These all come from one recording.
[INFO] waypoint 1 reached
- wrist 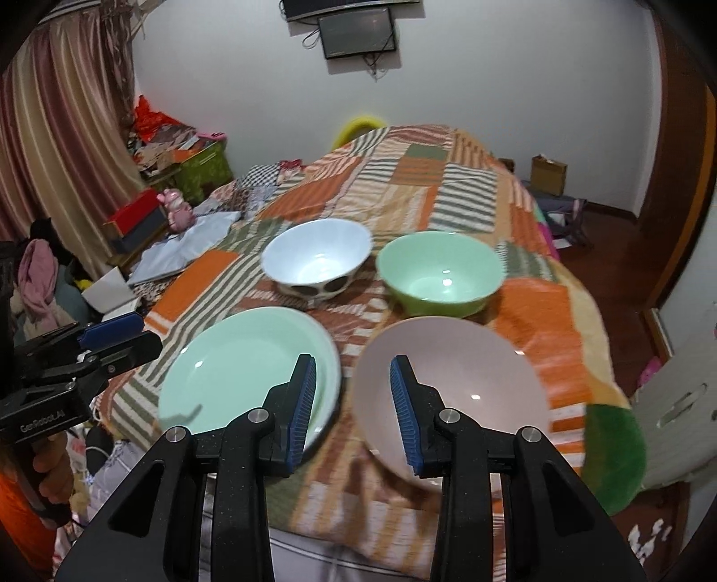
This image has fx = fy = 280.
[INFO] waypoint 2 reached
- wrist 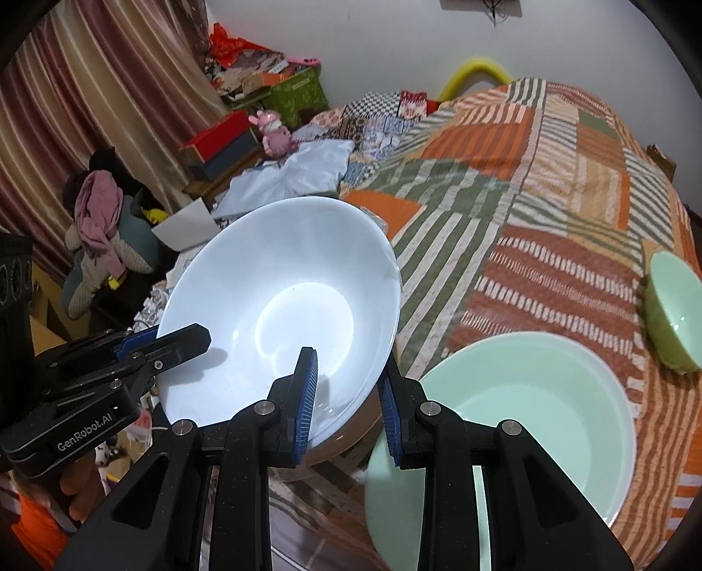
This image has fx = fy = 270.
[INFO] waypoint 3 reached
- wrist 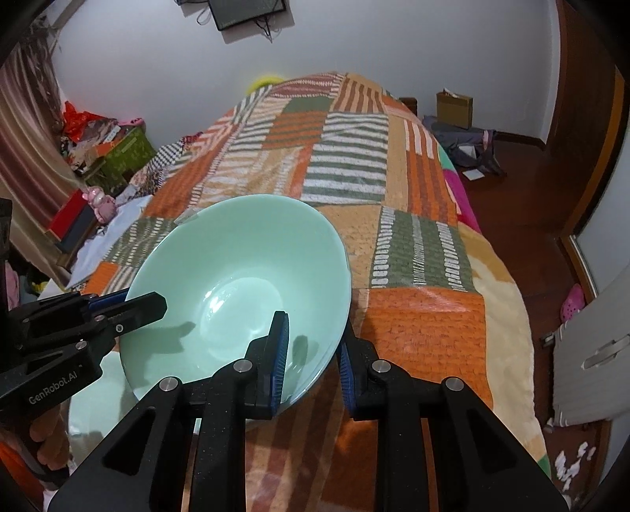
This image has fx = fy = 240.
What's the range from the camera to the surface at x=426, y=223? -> Approx. 0.257 m
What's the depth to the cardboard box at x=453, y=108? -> Approx. 0.936 m
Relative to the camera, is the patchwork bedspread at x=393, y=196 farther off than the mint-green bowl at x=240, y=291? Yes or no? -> Yes
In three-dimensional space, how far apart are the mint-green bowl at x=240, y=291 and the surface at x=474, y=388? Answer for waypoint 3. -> Approx. 0.182 m
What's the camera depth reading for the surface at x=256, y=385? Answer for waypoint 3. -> Approx. 0.070 m
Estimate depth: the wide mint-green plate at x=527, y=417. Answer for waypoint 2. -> Approx. 0.140 m
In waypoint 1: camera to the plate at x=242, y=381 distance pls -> Approx. 0.261 m
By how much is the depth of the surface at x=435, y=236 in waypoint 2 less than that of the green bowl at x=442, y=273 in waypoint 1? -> 0.065 m
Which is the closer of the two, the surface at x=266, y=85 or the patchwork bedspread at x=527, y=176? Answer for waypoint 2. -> The patchwork bedspread at x=527, y=176
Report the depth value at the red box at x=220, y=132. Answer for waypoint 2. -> Approx. 0.828 m
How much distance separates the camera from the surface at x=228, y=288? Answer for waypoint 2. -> Approx. 0.168 m
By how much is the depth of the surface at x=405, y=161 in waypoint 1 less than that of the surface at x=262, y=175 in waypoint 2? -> 0.162 m
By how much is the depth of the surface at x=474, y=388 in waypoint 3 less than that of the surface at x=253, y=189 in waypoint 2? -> 0.621 m
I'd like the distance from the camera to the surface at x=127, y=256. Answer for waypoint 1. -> Approx. 0.920 m
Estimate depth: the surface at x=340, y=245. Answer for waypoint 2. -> Approx. 0.146 m
